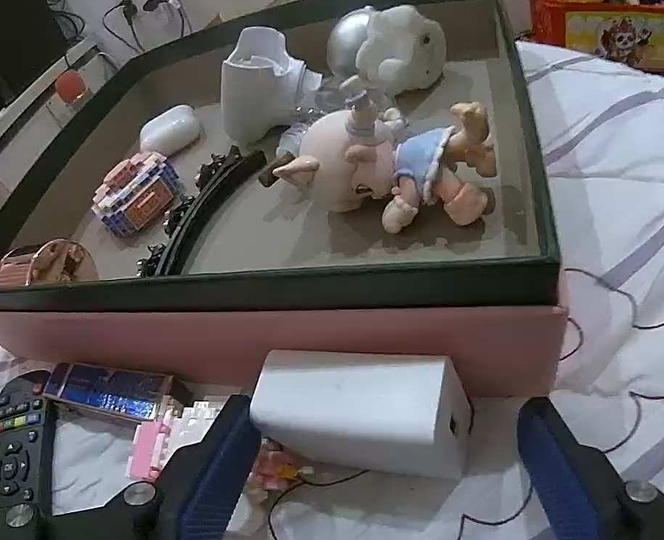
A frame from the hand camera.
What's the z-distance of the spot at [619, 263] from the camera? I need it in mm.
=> The camera is 133 millimetres from the spot at [619, 263].
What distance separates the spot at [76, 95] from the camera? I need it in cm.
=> 88.4 centimetres from the camera.
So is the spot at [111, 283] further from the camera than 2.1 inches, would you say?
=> Yes
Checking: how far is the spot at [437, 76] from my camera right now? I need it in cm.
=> About 23.8 centimetres.
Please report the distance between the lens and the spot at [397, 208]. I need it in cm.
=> Roughly 16.0 centimetres.
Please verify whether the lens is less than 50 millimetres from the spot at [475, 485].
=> No
